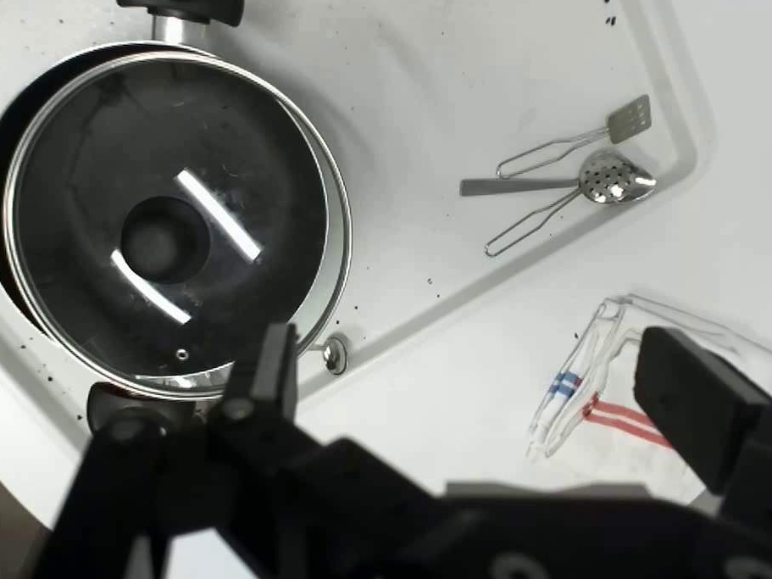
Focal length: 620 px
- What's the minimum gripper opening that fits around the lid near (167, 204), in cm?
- approximately 23.4 cm
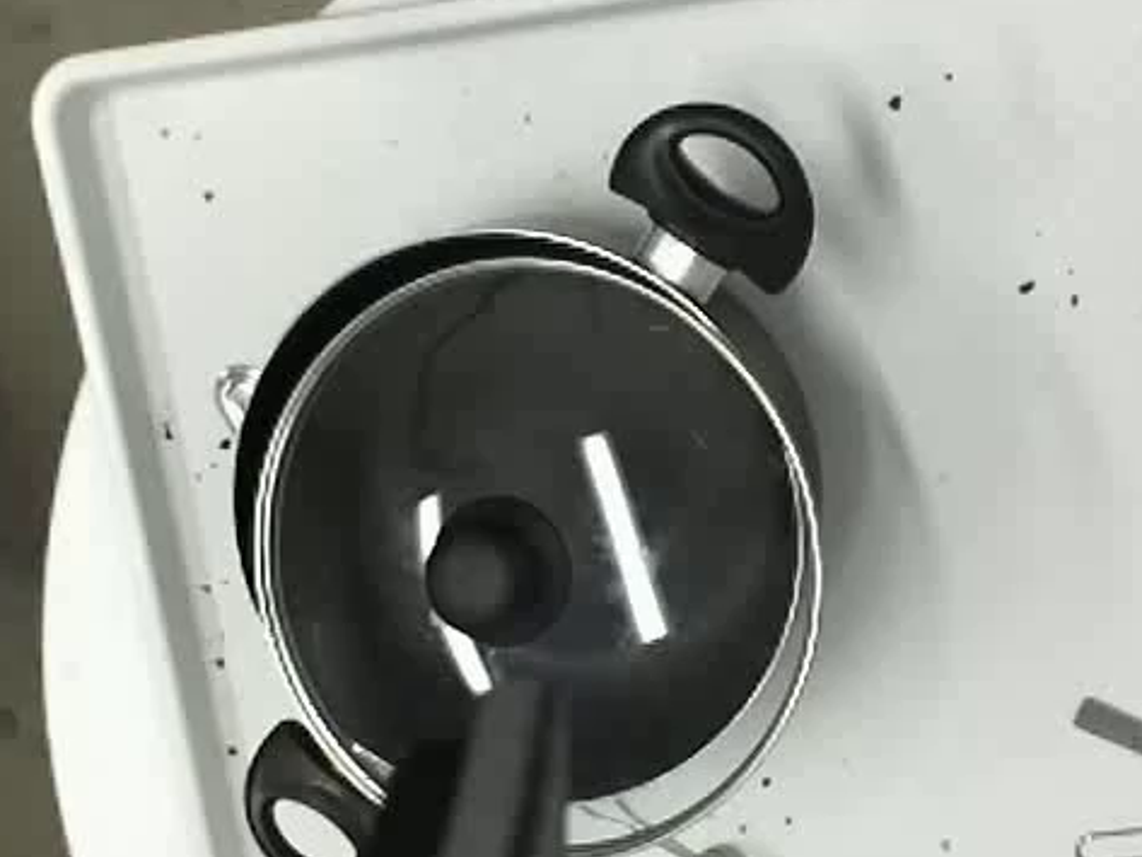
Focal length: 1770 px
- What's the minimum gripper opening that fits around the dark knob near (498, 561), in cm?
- approximately 5.3 cm
